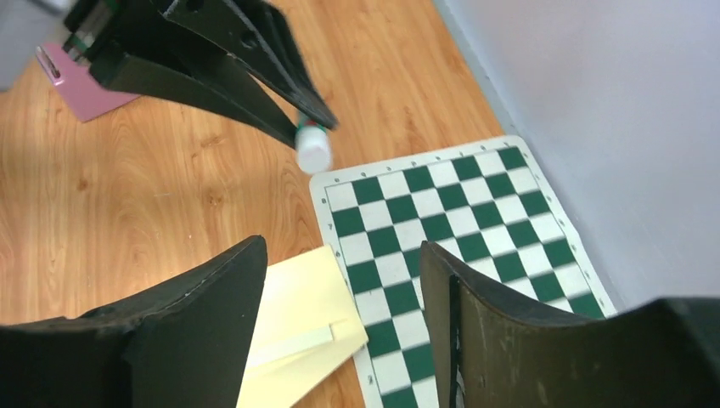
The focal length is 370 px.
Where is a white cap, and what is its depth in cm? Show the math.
Pixel: (313, 150)
Endpoints: (313, 126), (313, 173)
Span in pixels = 173 - 126 = 47 px
Real span ~ 2.9 cm
Depth = focal length * real span / span in pixels = 370 * 2.9 / 47 = 22.8 cm
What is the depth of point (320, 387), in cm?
39.7
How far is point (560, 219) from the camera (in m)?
0.499
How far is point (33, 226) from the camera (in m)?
0.443
